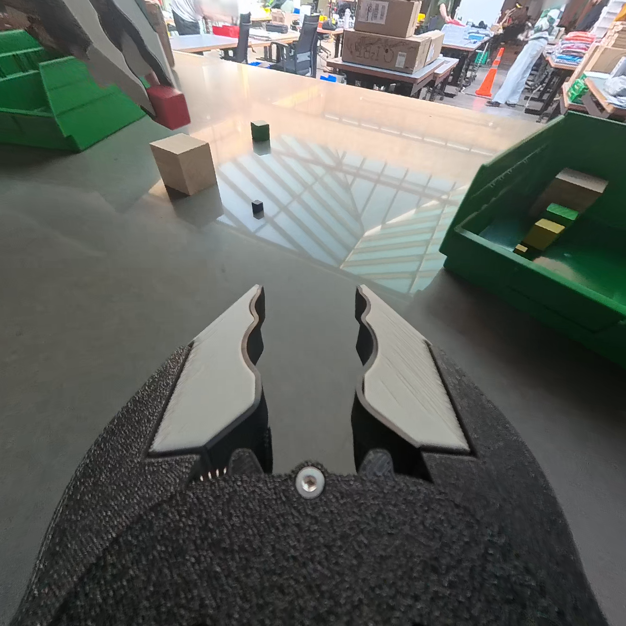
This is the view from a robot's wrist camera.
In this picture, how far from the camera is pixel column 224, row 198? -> 34.9 centimetres
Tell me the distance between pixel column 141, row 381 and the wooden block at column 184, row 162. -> 27.0 centimetres
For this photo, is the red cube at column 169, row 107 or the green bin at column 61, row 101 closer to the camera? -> the red cube
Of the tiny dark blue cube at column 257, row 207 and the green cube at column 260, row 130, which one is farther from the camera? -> the green cube
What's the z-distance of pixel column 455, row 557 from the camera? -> 4.3 centimetres
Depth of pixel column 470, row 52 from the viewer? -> 411.5 centimetres
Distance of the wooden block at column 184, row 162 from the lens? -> 32.0 centimetres
